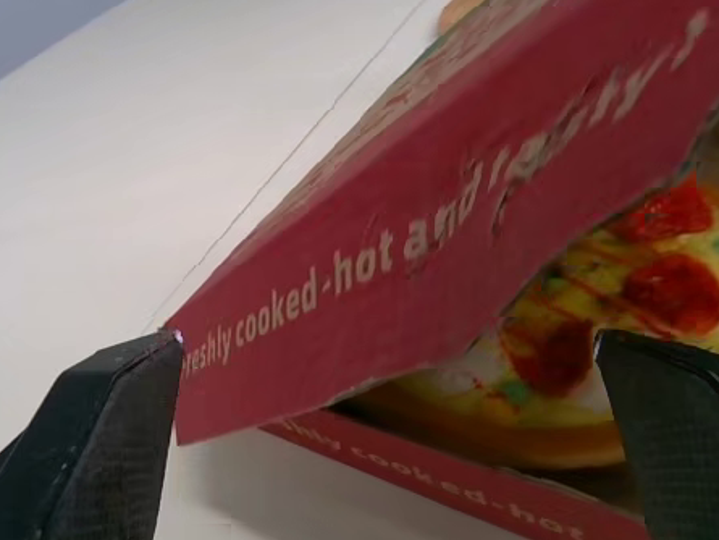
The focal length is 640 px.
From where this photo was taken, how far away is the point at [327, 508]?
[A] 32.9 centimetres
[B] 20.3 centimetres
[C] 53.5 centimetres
[B] 20.3 centimetres
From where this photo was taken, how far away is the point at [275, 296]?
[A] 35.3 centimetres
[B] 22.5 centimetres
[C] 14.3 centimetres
[C] 14.3 centimetres
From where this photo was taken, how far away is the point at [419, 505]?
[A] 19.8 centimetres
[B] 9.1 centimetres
[A] 19.8 centimetres
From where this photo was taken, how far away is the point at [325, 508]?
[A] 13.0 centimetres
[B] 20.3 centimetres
[B] 20.3 centimetres
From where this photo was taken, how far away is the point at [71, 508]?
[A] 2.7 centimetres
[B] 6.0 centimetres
[B] 6.0 centimetres
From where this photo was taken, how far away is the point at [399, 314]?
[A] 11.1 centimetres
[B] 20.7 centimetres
[A] 11.1 centimetres
